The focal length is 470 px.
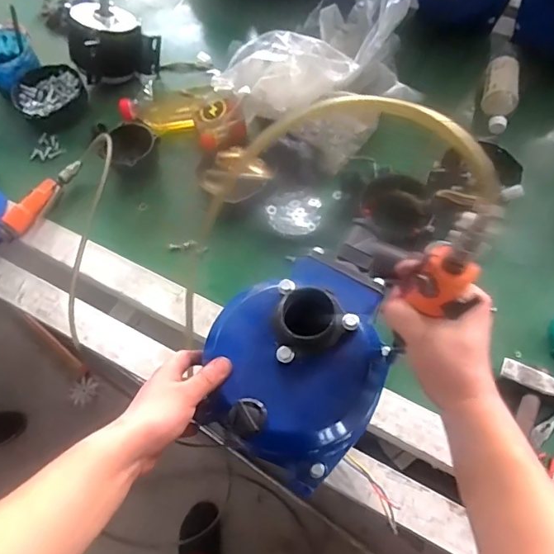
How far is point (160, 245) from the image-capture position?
2.905 feet

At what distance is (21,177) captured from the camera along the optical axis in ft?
3.23

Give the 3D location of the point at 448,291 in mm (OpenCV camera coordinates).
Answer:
(130, 12, 356)

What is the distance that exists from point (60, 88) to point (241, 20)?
53.1 cm

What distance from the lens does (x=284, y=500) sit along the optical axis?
1.37 m

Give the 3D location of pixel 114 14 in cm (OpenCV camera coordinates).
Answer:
(-32.7, -52.4, 98.6)

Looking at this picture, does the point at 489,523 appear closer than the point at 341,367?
Yes

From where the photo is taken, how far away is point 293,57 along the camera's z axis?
2.929ft

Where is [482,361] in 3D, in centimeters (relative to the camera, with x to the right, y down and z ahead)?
(17.7, 7.3, 40.0)

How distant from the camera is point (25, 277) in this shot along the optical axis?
85.3 centimetres

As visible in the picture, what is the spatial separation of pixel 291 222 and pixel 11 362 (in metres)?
1.22

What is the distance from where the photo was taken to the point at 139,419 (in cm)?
41.5

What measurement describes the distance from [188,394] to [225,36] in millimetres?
1145

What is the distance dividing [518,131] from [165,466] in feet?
4.15

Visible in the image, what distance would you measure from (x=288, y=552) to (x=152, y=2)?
58.70 inches

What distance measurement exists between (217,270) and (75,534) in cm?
54.4

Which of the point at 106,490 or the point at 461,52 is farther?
the point at 461,52

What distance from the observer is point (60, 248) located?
2.929 ft

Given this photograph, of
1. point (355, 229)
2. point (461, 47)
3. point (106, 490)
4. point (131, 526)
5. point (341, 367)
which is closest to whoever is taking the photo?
point (106, 490)

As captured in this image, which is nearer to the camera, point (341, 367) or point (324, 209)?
point (341, 367)

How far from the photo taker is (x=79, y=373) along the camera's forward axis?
1.53 metres

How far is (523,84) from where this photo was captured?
3.452 ft

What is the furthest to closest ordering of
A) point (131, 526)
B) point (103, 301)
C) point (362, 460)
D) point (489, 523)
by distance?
point (131, 526), point (103, 301), point (362, 460), point (489, 523)
